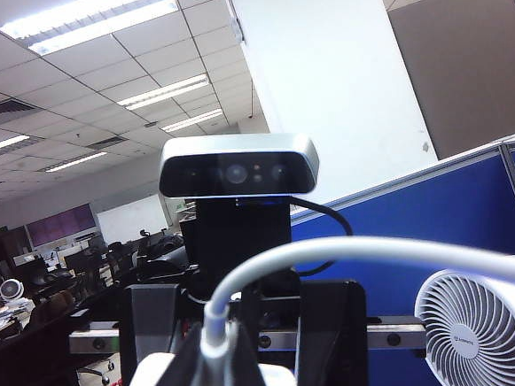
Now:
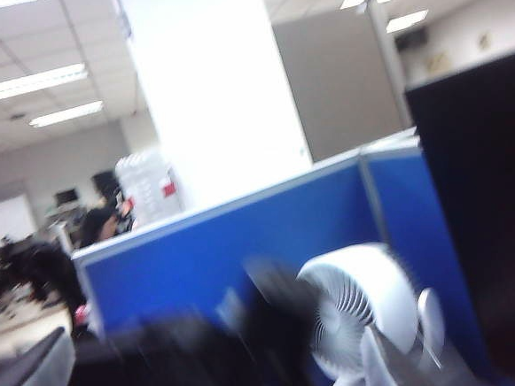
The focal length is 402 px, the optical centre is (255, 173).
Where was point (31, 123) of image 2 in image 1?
[163, 128]
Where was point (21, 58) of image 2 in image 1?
[153, 71]
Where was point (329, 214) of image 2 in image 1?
[463, 216]
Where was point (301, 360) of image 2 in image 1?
moved
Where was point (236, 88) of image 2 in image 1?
[350, 82]
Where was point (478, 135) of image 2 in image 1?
out of view
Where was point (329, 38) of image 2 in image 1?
[458, 17]
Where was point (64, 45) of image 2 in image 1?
[188, 55]
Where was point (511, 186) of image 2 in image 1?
out of view
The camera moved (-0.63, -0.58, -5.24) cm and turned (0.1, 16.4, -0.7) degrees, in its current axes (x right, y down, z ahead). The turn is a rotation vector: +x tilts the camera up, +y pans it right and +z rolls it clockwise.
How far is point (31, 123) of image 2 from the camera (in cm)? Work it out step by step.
Same point in image 1: (163, 128)
Lens distortion: small
Corrected for the turn = (163, 128) rotated by (-0.1, -16.4, 0.7) degrees = (30, 121)
Parallax in y = 121 - 123 = -2 px, too small to triangulate
Depth by eye: about 521.6 cm
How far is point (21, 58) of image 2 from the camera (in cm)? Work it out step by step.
Same point in image 1: (153, 71)
Lens distortion: small
Corrected for the turn = (153, 71) rotated by (-0.1, -16.4, 0.7) degrees = (19, 57)
Parallax in x = 19 - 21 = -2 px, too small to triangulate
Depth by eye: about 378.7 cm
